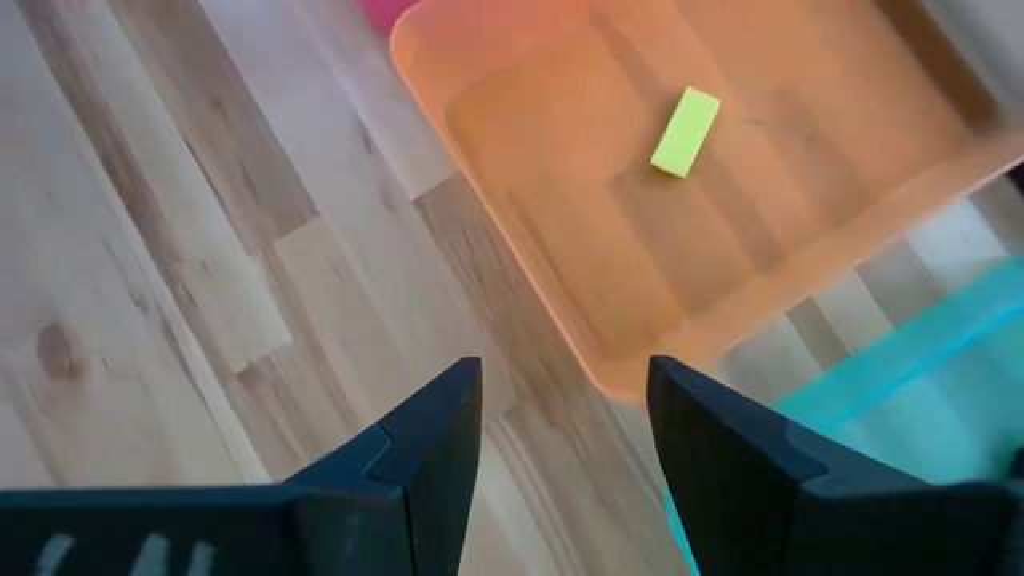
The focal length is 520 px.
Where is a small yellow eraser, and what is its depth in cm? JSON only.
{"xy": [685, 132], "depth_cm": 26.7}
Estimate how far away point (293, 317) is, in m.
0.266
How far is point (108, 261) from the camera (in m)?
0.269
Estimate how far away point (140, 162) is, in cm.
27.5
